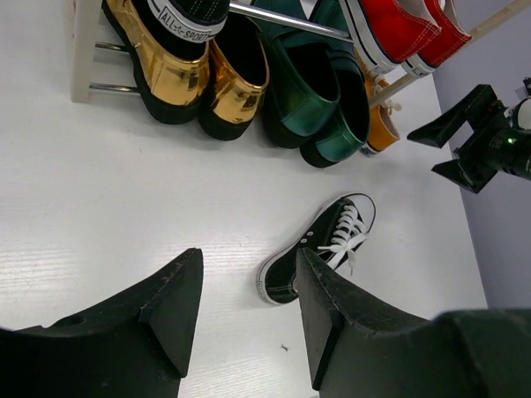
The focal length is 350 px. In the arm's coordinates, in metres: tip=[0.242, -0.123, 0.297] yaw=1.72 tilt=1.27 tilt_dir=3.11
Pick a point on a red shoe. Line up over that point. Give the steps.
Red shoe: pixel (390, 29)
Where the gripper would land: (130, 304)
Error right in the picture ≈ 0.196 m
Error up in the picture ≈ 0.278 m
Picture right, in the arm's axes = (cos(yaw), sin(yaw)) = (cos(1.72), sin(1.72)) = (-0.149, 0.989)
Picture up, in the arm's axes = (-sin(yaw), cos(yaw)) = (-0.989, -0.149)
Move = error right · picture right + error up · picture up = 0.196 · (-0.149, 0.989) + 0.278 · (-0.989, -0.149) = (-0.304, 0.152) m
Target = tip + move = (0.242, -0.123) + (-0.304, 0.152) = (-0.062, 0.029) m
Distance to move = √((-0.304)² + 0.152²) = 0.340 m
Lined up to begin with (within 0.02 m)? 0.340 ≥ 0.02, so no
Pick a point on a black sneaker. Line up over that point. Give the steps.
Black sneaker: pixel (337, 232)
Where the gripper would land: (130, 304)
Error right in the picture ≈ 0.248 m
Error up in the picture ≈ 0.098 m
Picture right, in the arm's axes = (cos(yaw), sin(yaw)) = (cos(1.72), sin(1.72)) = (-0.149, 0.989)
Picture up, in the arm's axes = (-sin(yaw), cos(yaw)) = (-0.989, -0.149)
Move = error right · picture right + error up · picture up = 0.248 · (-0.149, 0.989) + 0.098 · (-0.989, -0.149) = (-0.134, 0.231) m
Target = tip + move = (0.242, -0.123) + (-0.134, 0.231) = (0.108, 0.108) m
Distance to move = √((-0.134)² + 0.231²) = 0.267 m
Lined up to begin with (within 0.02 m)? 0.267 ≥ 0.02, so no
